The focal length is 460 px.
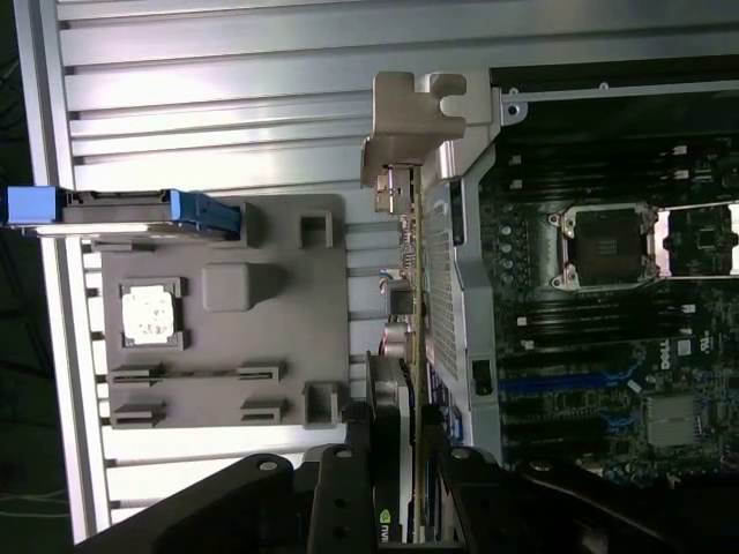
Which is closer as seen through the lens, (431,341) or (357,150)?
(431,341)

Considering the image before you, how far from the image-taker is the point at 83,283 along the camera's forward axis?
16.30 inches

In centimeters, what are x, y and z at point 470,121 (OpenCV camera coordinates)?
(5.5, -8.7, 24.4)

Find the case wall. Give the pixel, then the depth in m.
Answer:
[467,290], 0.248 m

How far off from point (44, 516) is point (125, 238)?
1397 mm

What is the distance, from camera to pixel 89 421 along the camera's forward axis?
42.1 centimetres

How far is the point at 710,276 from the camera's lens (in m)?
0.37

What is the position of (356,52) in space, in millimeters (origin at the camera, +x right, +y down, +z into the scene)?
(-11, -207, 407)

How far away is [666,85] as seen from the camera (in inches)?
9.72

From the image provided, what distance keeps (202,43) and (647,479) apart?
1.855ft

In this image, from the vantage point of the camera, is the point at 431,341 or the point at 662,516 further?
the point at 431,341

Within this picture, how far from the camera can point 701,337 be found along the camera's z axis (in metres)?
0.41

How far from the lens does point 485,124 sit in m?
0.24

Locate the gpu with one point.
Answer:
(410, 290)

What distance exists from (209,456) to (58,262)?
0.743 ft

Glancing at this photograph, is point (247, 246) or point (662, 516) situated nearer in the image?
point (662, 516)

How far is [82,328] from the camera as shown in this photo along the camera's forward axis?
1.365 ft

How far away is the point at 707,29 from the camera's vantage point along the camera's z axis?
0.41 m

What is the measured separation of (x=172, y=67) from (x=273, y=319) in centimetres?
24.5
